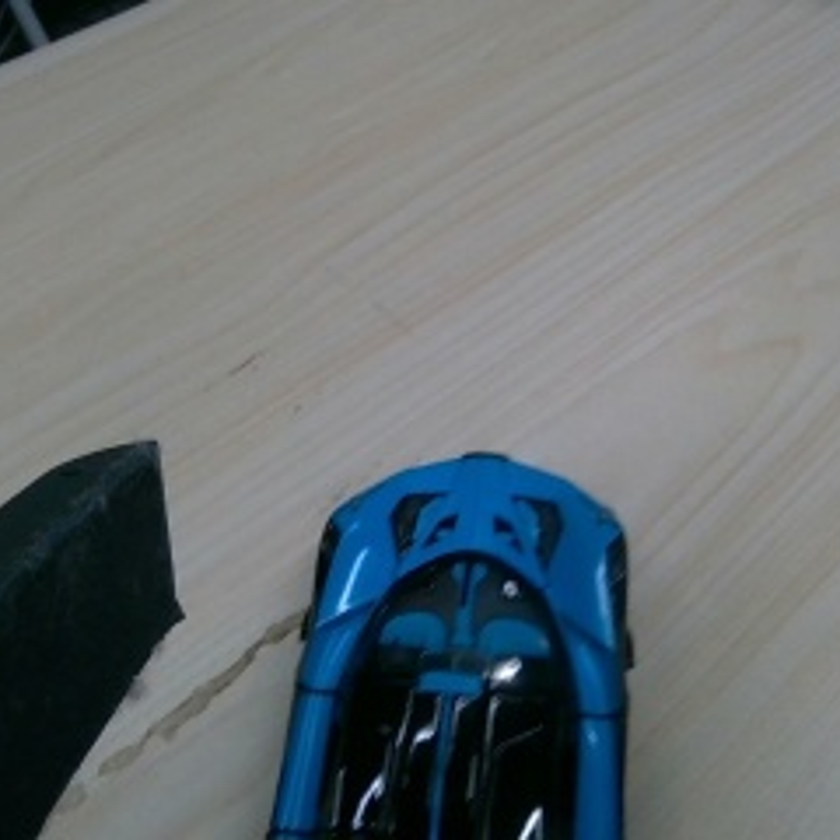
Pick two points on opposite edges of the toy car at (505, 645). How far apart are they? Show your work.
Physical span: about 6.5 cm
Opposite edges: (306, 645), (631, 645)
Span in the image = 631 - 306 = 325 px
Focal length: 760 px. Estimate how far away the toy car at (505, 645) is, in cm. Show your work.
Distance = focal length * physical span / span in the image = 760 * 6.5 / 325 = 15.2 cm
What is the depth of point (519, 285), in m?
0.242
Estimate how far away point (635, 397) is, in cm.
21.2
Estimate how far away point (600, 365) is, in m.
0.220
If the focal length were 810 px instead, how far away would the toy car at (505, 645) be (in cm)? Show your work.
Distance = focal length * physical span / span in the image = 810 * 6.5 / 325 = 16.2 cm
